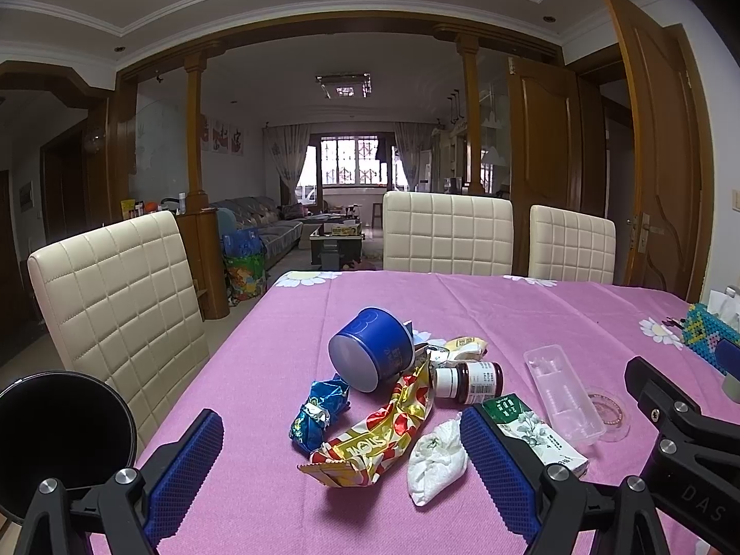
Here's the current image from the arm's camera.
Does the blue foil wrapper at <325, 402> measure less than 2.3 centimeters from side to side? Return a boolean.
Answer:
false
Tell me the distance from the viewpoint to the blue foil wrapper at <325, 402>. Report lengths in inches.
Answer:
approx. 11.4 inches
